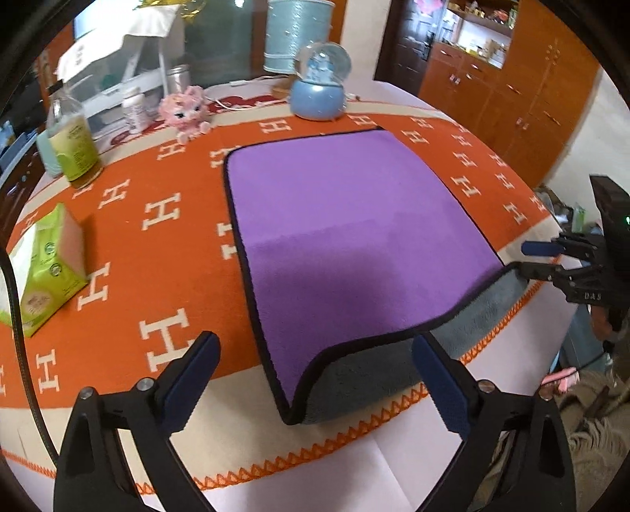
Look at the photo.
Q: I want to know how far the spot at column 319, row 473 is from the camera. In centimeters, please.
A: It's 12 cm away.
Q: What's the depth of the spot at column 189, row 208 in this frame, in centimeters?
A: It's about 23 cm away.
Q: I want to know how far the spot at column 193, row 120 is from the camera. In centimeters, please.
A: About 30 cm.
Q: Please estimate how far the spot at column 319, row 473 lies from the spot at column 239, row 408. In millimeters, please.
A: They're about 74 mm apart.
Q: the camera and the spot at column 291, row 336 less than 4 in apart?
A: No
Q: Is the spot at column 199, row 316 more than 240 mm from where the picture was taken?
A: No
